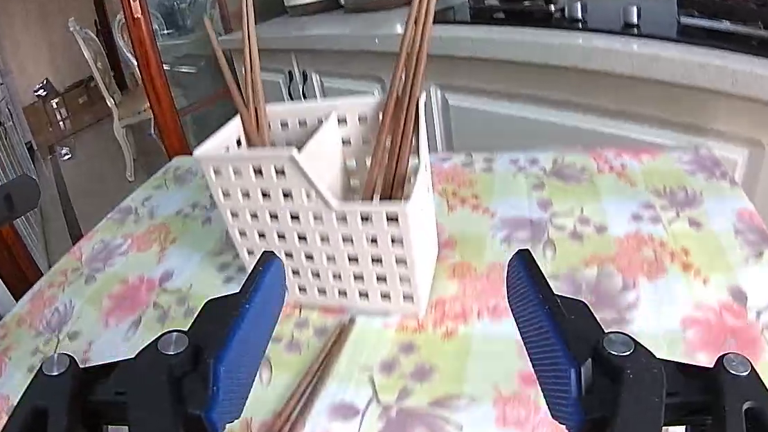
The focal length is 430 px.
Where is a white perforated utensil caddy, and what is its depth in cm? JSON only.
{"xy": [287, 198], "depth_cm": 27.2}
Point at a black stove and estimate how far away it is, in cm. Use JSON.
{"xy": [722, 20], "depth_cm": 57.7}
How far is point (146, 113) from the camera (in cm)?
224.7
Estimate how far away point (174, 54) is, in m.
1.349
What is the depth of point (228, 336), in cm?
7.9
